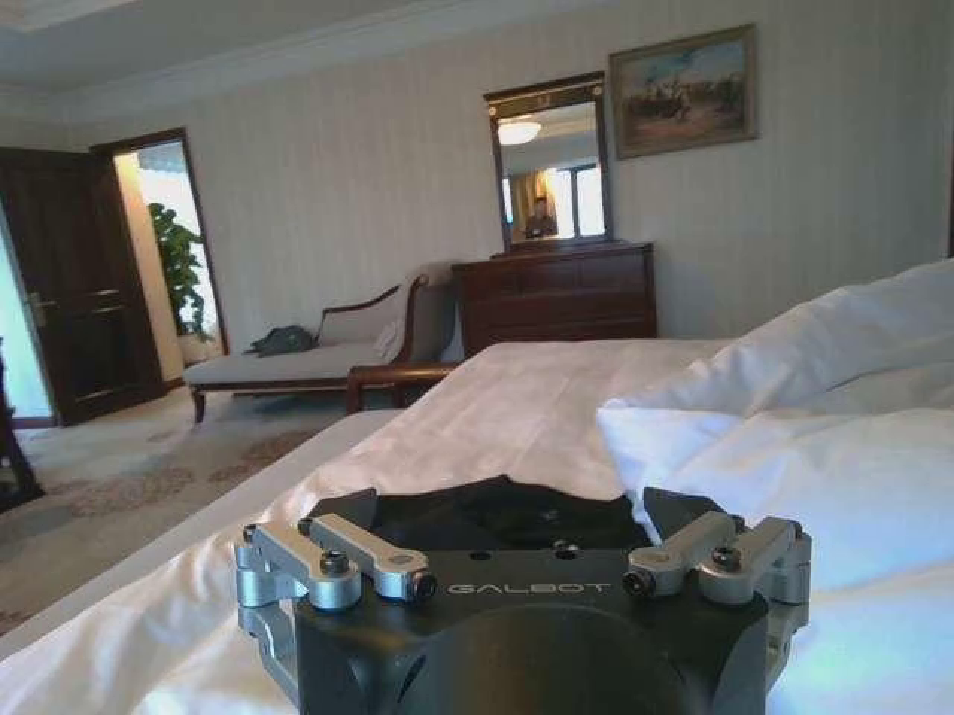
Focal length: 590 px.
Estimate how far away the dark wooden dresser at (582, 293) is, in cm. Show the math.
True span ≈ 105.6 cm
Endpoints: (461, 306), (653, 287)
Span in pixels = √((653 − 461)² + (306 − 287)²) = 193 px
Depth = focal length × true span / span in pixels = 590 × 105.6 / 193 = 322.8 cm
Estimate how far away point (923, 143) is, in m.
2.962
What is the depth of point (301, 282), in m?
4.091
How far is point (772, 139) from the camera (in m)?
3.142
